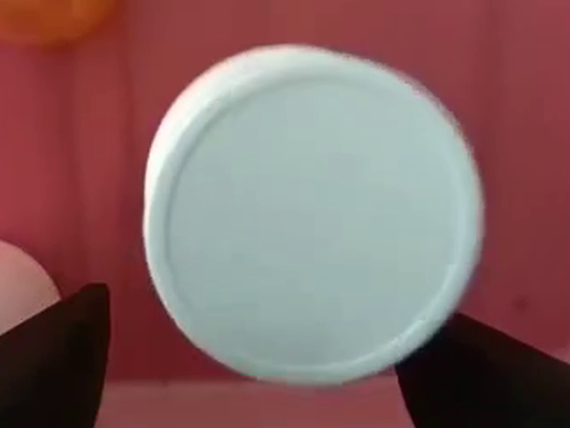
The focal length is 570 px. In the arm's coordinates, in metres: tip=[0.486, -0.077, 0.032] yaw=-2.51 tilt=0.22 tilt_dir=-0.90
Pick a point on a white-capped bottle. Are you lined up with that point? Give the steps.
White-capped bottle: pixel (311, 213)
Spot straight below the gripper: (250, 285)
Offset right in the picture ~ 0.002 m
Offset up in the picture ~ 0.026 m
Picture right, in the arm's axes = (cos(yaw), sin(yaw)) = (cos(-2.51), sin(-2.51)) = (-0.807, -0.590)
Picture up, in the arm's axes = (-sin(yaw), cos(yaw)) = (0.590, -0.807)
Move = offset right * picture right + offset up * picture up = 0.002 * (-0.807, -0.590) + 0.026 * (0.590, -0.807) = (0.014, -0.022) m
New position = tip + move = (0.486, -0.077) + (0.014, -0.022) = (0.500, -0.099) m
Length of the move = sqrt(0.014**2 + (-0.022)**2) = 0.026 m
Lined up (within 0.02 m)? 0.026 >= 0.02, so no
